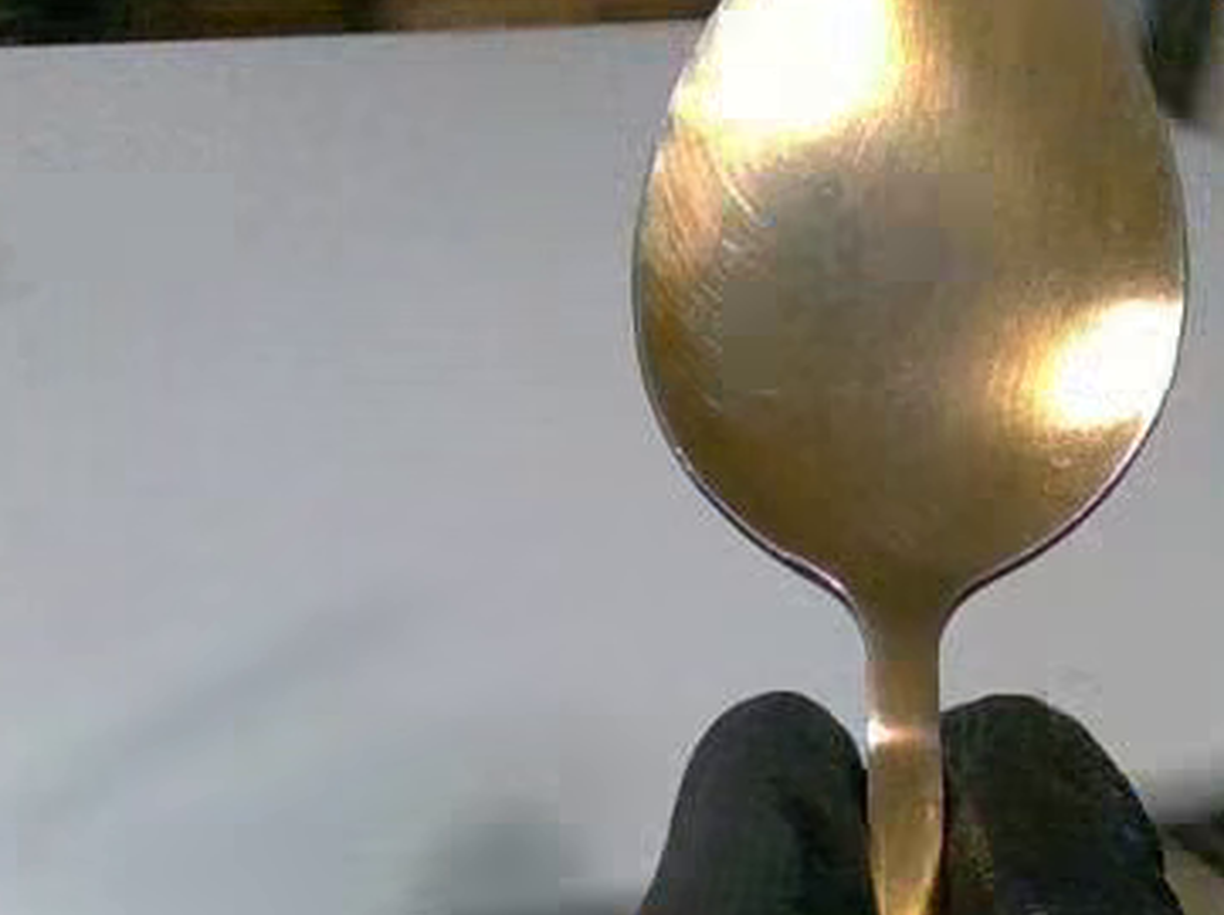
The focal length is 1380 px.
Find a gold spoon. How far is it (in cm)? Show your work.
Pixel: (906, 293)
Endpoints: (637, 351), (1090, 514)
Apparent size = sqrt((1090 - 637)^2 + (514 - 351)^2) = 481 px
True size ≈ 4.0 cm
Depth = focal length * true size / apparent size = 1380 * 4.0 / 481 = 11.5 cm
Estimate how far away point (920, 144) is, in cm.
11.1
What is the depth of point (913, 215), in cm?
11.1
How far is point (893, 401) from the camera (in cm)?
11.1
